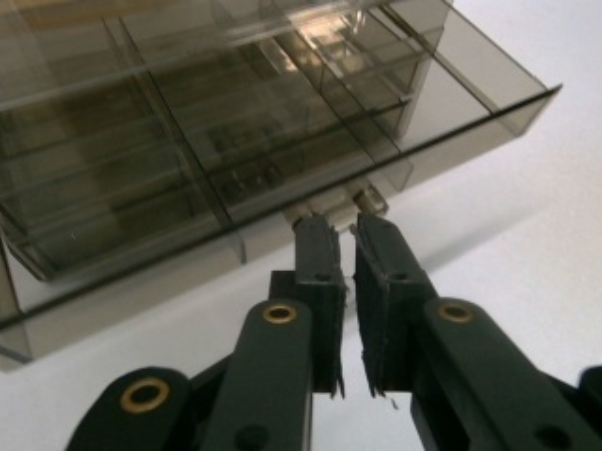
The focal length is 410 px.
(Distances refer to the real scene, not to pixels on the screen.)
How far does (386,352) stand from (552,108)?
31.8 cm

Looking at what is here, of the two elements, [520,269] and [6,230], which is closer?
[6,230]

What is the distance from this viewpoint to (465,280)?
0.747 ft

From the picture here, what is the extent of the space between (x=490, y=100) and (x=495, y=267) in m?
0.094

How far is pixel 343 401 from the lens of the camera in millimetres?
189

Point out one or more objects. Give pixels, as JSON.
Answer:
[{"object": "box", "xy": [185, 160]}]

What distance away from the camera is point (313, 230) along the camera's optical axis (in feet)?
0.336

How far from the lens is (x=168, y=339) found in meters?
0.200

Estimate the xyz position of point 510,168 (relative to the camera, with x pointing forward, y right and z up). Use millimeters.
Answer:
(277, 143, 39)

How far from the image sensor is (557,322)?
0.714 ft

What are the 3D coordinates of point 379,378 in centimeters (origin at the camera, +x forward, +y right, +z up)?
(8.3, 1.6, -3.1)

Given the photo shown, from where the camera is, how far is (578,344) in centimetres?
21.2

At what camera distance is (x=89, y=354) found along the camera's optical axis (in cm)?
19.3

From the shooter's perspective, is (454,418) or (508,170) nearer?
(454,418)

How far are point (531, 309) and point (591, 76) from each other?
0.242m

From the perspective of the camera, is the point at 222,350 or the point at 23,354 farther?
the point at 222,350

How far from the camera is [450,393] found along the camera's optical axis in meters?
0.061

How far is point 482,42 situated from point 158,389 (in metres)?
0.203
